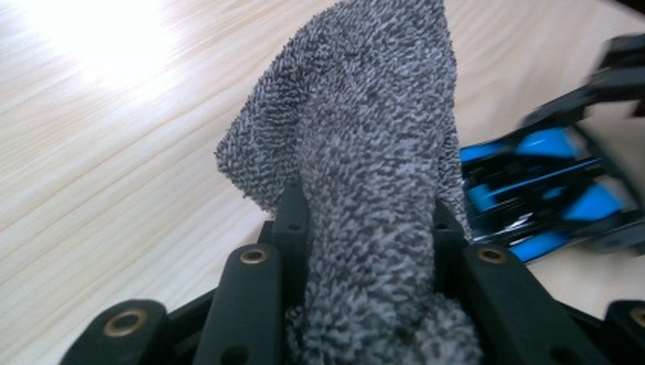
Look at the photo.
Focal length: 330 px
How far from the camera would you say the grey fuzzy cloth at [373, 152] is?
about 0.070 meters

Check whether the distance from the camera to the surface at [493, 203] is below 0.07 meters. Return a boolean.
false

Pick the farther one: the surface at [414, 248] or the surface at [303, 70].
the surface at [303, 70]

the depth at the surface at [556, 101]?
about 0.192 meters

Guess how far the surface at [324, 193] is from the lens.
about 0.073 meters

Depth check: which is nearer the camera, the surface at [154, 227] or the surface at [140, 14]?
the surface at [154, 227]

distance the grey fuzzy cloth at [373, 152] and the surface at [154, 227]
about 0.127 meters

